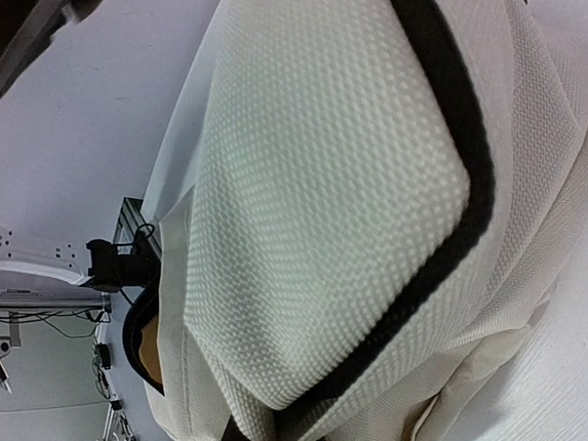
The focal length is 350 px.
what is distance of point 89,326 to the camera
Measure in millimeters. 923 millimeters
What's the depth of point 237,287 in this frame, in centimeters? 7.4 centimeters
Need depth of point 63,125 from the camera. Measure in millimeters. 570 millimeters
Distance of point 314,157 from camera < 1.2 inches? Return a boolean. false
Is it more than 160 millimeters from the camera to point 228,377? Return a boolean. false
